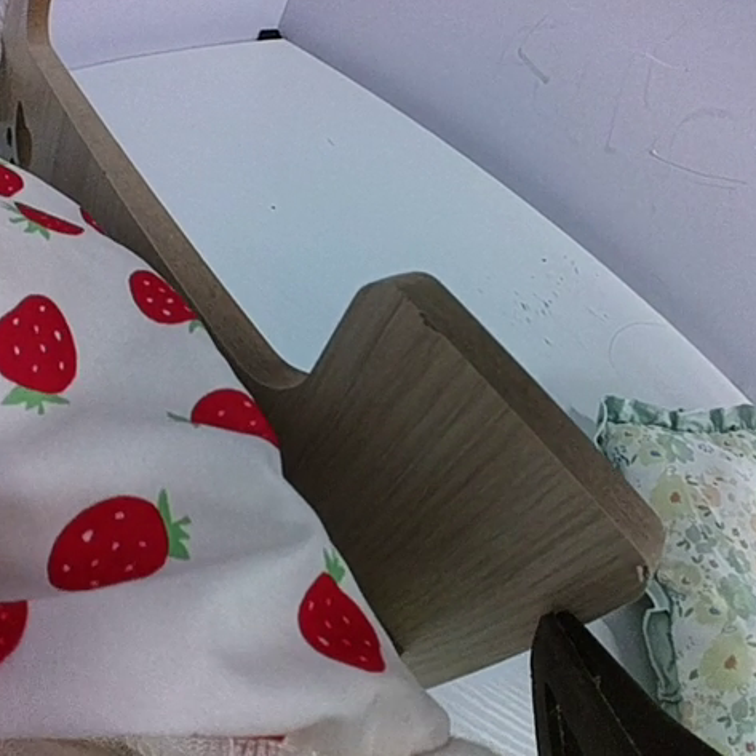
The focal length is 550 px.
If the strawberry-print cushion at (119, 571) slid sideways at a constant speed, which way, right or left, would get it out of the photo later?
Right
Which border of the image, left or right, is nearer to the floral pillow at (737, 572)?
Right
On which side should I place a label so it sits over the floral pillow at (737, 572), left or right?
Right
